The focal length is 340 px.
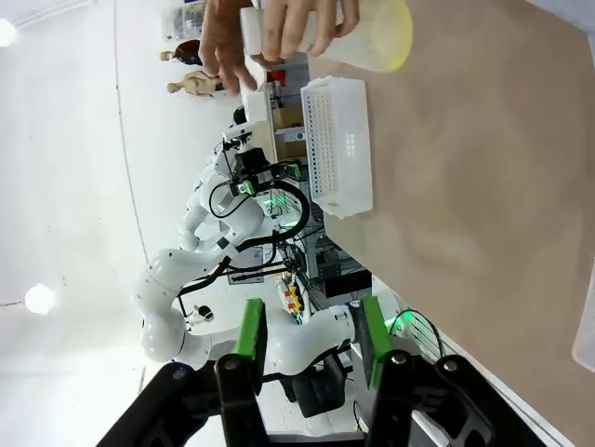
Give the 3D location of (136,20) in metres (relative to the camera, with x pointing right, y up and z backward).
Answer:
(-2.097, 2.668, -3.372)

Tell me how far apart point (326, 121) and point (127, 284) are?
163.82 inches

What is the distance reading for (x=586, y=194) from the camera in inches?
9.17

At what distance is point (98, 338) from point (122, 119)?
9.634 feet

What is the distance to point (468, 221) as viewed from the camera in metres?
0.419

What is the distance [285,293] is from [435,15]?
1895 millimetres

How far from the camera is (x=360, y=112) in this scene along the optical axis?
635mm

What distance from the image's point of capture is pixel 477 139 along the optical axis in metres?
0.372

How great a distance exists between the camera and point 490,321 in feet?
1.287

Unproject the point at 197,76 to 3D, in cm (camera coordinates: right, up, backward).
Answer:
(-125.6, 186.2, -372.3)

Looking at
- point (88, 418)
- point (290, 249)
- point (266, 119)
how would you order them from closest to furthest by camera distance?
1. point (266, 119)
2. point (290, 249)
3. point (88, 418)

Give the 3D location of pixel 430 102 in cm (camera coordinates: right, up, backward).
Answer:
(19.2, 18.4, -44.5)

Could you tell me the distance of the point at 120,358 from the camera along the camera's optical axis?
11.871ft

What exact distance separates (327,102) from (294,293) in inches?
57.46

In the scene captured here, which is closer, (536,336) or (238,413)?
(238,413)

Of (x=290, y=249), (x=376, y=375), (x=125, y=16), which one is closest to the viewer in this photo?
(x=376, y=375)

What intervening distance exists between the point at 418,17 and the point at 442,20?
56 millimetres

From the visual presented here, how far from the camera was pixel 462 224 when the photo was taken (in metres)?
0.431

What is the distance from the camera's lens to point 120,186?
12.500 feet

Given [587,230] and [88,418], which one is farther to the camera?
[88,418]

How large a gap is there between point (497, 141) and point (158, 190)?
164.33 inches

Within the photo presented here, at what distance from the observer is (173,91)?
12.248 feet

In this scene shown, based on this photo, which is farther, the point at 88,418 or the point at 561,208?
the point at 88,418
